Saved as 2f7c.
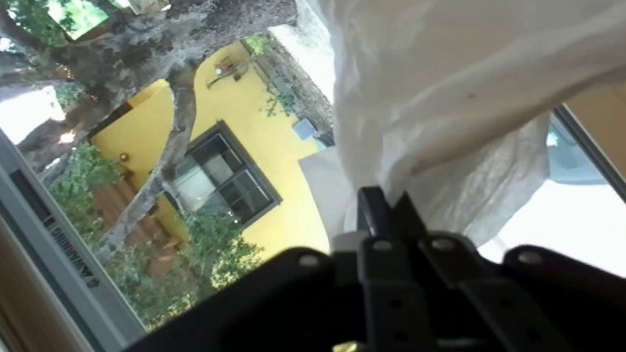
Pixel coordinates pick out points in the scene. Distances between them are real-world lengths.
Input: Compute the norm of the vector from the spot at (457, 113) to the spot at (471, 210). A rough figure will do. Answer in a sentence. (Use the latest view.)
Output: I get 0.04 m.
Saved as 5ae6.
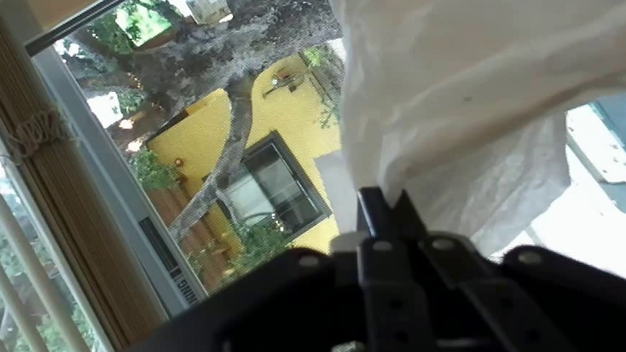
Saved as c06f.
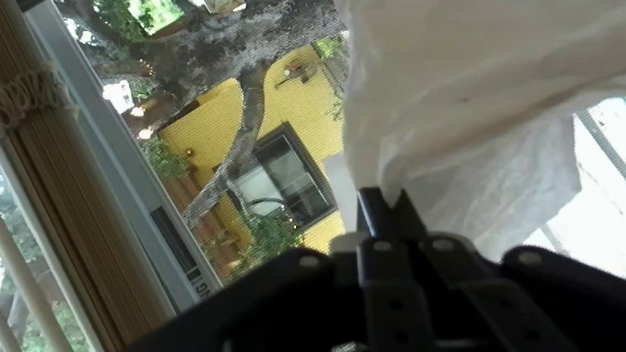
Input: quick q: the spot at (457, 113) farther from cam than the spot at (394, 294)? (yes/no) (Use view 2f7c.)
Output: yes
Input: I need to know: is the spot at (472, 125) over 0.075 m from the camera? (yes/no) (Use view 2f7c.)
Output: yes
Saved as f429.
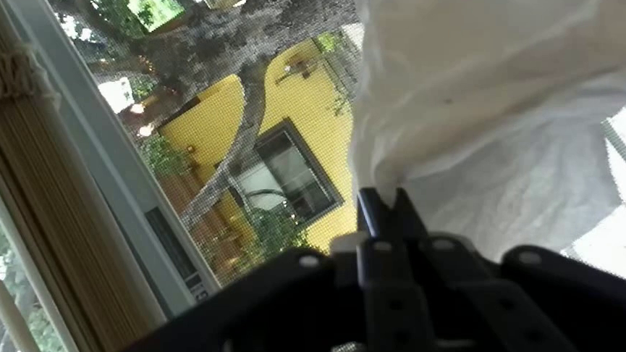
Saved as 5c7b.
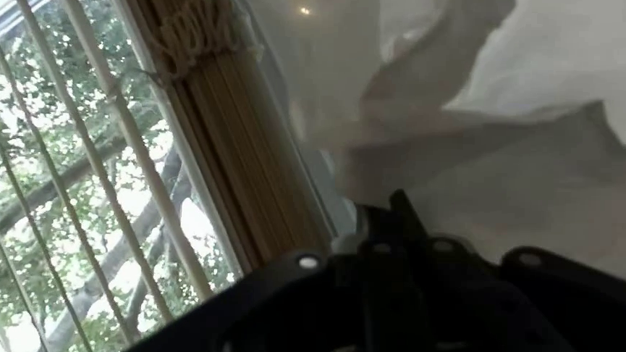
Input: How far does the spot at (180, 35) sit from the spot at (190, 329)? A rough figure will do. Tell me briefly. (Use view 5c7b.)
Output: Approximately 0.11 m.
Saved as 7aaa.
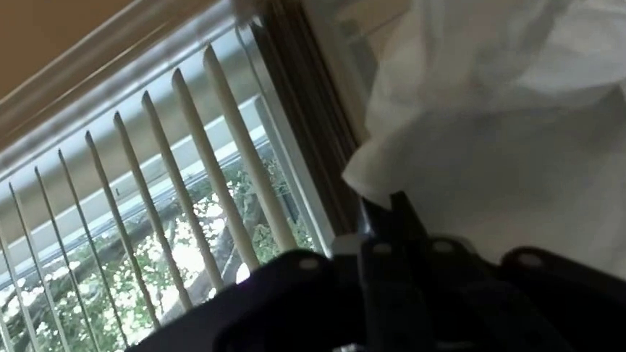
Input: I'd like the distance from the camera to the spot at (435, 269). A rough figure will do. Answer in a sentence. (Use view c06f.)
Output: That's 0.12 m.
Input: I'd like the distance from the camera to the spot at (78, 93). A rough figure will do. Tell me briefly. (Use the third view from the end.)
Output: 0.30 m from the camera.
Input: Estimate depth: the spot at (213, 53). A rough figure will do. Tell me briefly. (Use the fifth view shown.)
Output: Maybe 0.17 m.
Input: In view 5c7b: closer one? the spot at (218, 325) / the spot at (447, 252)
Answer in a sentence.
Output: It looks like the spot at (218, 325) is nearer.
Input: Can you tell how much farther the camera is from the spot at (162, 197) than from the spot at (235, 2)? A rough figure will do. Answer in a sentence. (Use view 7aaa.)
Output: The spot at (162, 197) is farther by 0.05 m.
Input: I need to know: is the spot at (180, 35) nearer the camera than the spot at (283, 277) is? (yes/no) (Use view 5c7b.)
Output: no
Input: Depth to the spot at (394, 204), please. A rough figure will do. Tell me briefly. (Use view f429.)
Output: Close to 0.16 m.
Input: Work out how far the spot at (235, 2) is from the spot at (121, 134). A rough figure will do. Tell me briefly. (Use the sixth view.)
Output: Approximately 0.10 m.
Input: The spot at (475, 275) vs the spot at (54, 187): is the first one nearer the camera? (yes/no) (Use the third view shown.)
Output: yes
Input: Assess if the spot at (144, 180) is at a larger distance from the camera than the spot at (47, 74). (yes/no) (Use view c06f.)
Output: yes
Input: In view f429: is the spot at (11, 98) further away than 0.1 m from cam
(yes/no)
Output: yes
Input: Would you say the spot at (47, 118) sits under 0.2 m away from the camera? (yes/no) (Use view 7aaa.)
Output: no
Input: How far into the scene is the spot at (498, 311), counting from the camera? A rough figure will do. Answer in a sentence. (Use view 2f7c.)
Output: I'd say 0.10 m.
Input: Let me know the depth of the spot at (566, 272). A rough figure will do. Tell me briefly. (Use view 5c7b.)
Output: Maybe 0.11 m.
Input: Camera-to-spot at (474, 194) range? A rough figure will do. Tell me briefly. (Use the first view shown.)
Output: 0.18 m or so.
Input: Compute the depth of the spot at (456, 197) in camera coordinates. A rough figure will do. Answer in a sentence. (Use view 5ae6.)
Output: I'd say 0.17 m.
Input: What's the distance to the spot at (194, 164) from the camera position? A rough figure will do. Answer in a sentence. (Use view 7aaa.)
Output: I'd say 0.26 m.
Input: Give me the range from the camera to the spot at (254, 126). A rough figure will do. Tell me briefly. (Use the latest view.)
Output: About 0.25 m from the camera.
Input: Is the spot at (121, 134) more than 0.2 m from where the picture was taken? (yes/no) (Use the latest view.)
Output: yes
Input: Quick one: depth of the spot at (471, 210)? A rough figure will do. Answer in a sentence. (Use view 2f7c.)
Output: The spot at (471, 210) sits about 0.18 m away.
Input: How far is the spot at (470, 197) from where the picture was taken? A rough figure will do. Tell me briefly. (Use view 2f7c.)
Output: Looks like 0.18 m.
